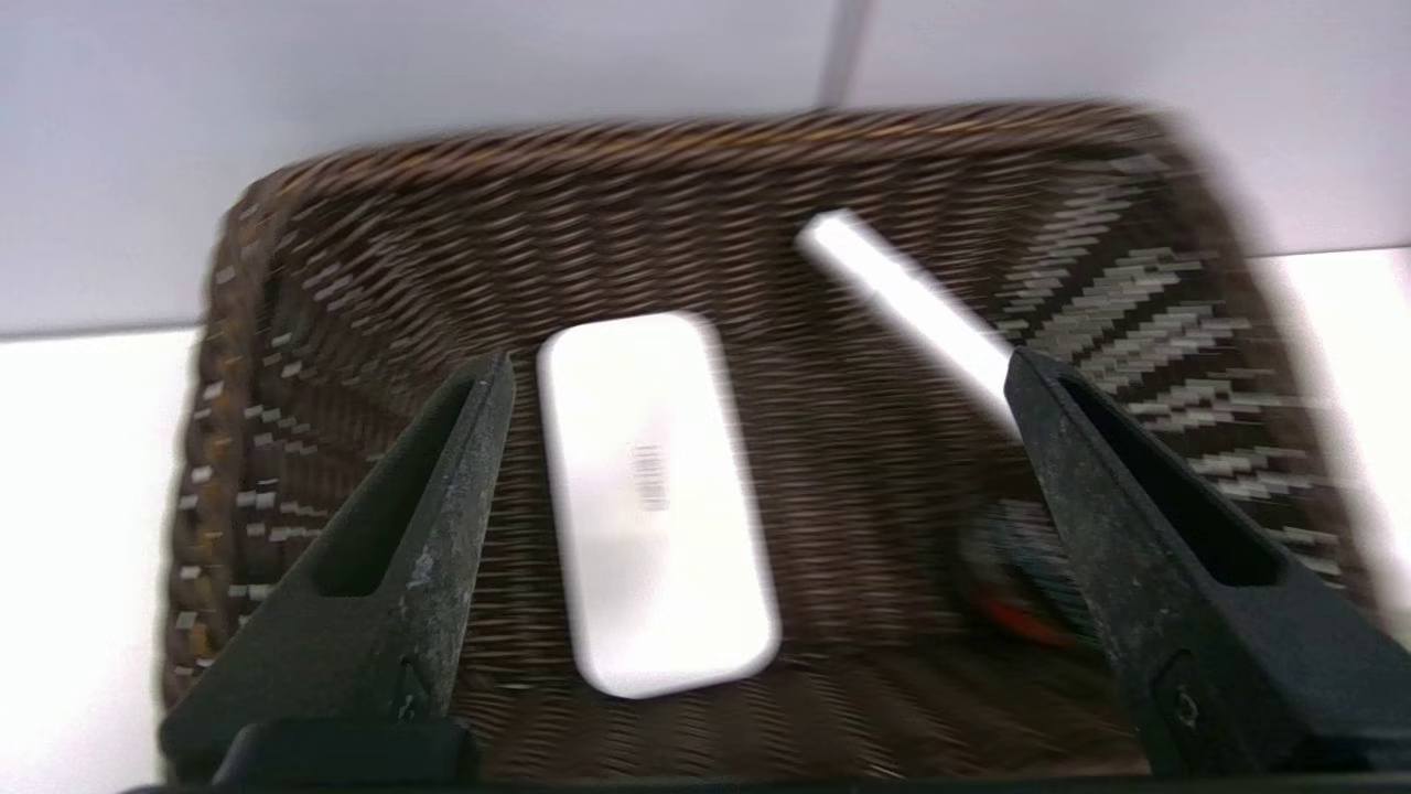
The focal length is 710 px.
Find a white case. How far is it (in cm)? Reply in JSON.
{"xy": [674, 619], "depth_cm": 24.1}
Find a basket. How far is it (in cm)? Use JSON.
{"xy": [413, 255], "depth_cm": 23.8}
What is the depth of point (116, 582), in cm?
26.6
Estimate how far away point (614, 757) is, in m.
0.208
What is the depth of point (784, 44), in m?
0.197
